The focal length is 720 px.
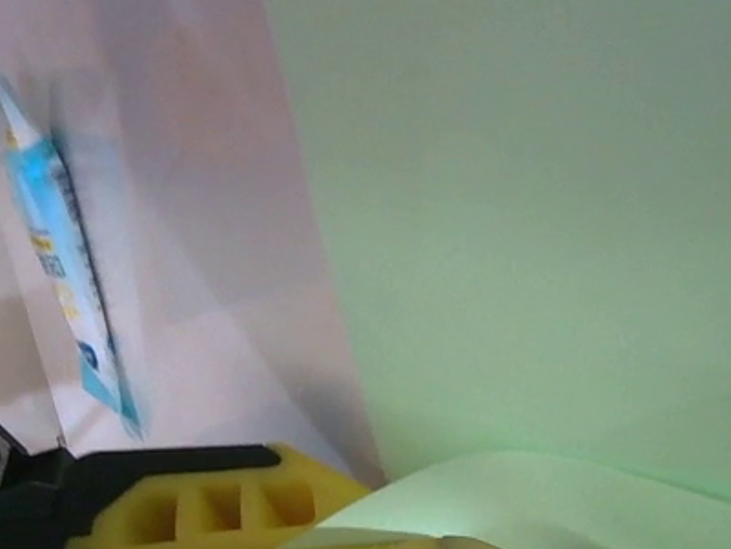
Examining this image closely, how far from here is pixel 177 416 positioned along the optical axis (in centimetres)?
29.1

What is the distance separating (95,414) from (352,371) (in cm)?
37.0

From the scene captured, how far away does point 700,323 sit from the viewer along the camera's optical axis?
0.250 ft

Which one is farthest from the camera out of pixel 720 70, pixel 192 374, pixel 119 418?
pixel 119 418

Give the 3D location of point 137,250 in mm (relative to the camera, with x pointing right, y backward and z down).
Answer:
(-83, -274, -8)

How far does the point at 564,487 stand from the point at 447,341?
0.104 feet

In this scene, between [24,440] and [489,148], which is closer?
[489,148]

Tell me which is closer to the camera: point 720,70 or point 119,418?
point 720,70

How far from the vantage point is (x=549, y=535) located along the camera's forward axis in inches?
3.84

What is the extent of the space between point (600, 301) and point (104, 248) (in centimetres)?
27.1

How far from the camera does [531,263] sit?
0.097 m

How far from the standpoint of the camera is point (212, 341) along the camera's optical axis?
22.6 cm

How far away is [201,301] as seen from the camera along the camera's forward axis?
0.226 meters

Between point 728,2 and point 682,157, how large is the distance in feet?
0.051

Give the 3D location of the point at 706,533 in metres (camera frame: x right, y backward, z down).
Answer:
(0.040, -0.079, 0.031)

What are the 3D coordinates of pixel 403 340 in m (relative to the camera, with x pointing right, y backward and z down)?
(0.007, -0.130, 0.012)

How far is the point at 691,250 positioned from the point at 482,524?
0.055 meters

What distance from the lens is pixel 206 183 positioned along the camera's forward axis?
0.639 ft

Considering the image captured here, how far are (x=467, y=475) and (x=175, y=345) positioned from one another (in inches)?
6.86

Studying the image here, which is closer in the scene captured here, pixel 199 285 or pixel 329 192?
pixel 329 192

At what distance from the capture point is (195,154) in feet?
0.642

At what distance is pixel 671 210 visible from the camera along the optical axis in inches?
3.00

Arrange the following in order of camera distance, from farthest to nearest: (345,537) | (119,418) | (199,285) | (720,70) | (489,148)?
(119,418) > (199,285) > (345,537) > (489,148) > (720,70)
